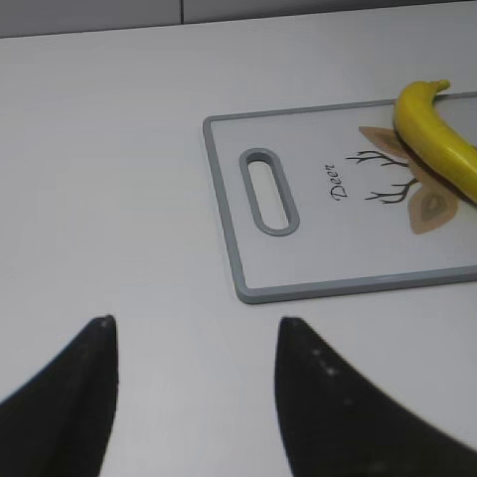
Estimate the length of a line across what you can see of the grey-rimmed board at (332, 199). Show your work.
Actual size ~ 21.2 cm
Edges: (219, 211), (449, 187)
Size in pixels = sqrt((449 - 219)**2 + (211 - 187)**2) = 231 px
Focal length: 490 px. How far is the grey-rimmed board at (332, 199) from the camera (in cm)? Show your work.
Depth = focal length * actual size / size in pixels = 490 * 21.2 / 231 = 45.0 cm
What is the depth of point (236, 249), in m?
0.41
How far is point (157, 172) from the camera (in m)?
0.48
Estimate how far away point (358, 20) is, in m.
0.65
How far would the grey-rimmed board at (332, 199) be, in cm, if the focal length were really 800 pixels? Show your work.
Depth = focal length * actual size / size in pixels = 800 * 21.2 / 231 = 73.4 cm
